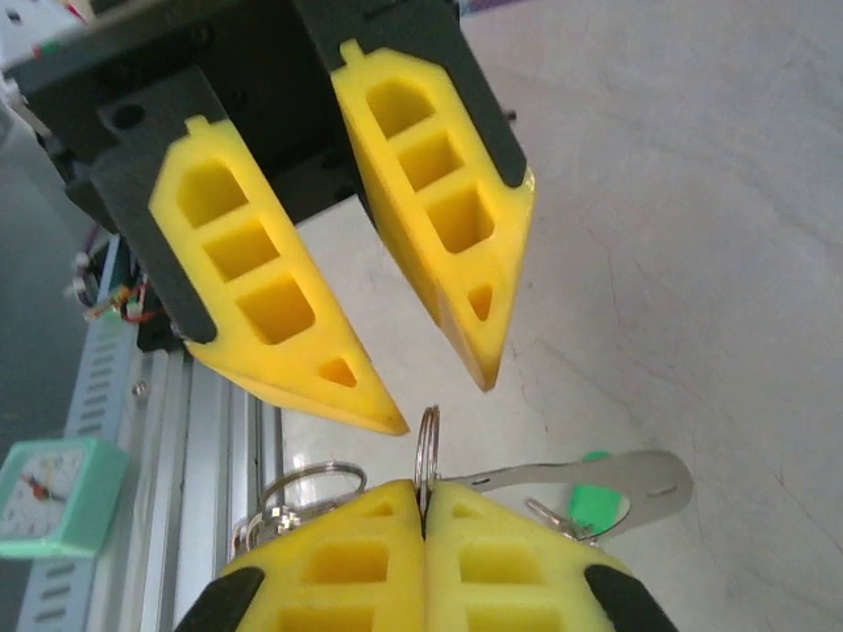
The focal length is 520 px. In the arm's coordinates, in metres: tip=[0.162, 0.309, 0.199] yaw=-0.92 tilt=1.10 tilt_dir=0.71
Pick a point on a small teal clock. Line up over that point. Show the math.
Small teal clock: pixel (59, 486)
Going straight down, the gripper lands at: (476, 627)
Error right in the picture ≈ -0.228 m
Error up in the picture ≈ 0.070 m
Picture right, in the arm's axes = (cos(yaw), sin(yaw)) = (cos(-0.92), sin(-0.92)) = (0.606, -0.796)
Picture up, in the arm's axes = (-sin(yaw), cos(yaw)) = (0.796, 0.606)
Move = error right × picture right + error up × picture up = -0.228 × (0.606, -0.796) + 0.070 × (0.796, 0.606) = (-0.082, 0.224) m
Goal = tip + move = (0.162, 0.309) + (-0.082, 0.224) = (0.080, 0.533) m
Length of the move = √((-0.082)² + 0.224²) = 0.239 m
Lined up already (within 0.02 m)? 0.239 ≥ 0.02, so no
